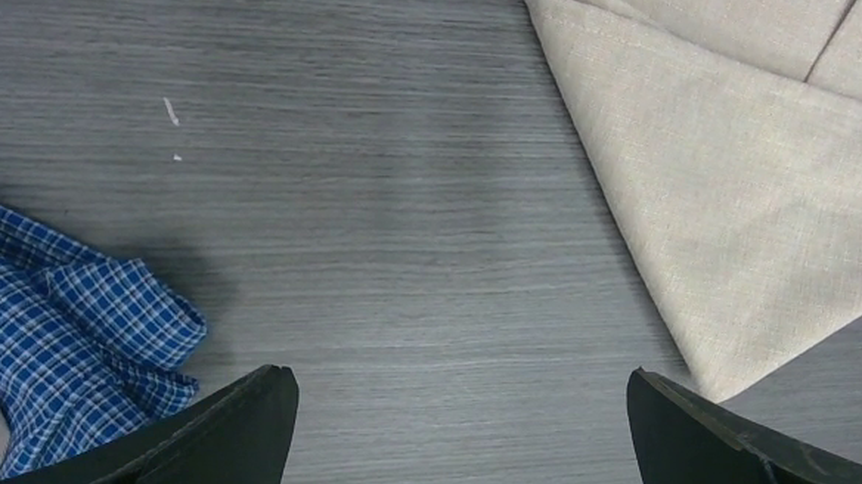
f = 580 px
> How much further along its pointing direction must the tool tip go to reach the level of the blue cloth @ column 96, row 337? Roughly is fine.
0.05 m
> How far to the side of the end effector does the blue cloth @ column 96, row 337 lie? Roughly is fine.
0.14 m left
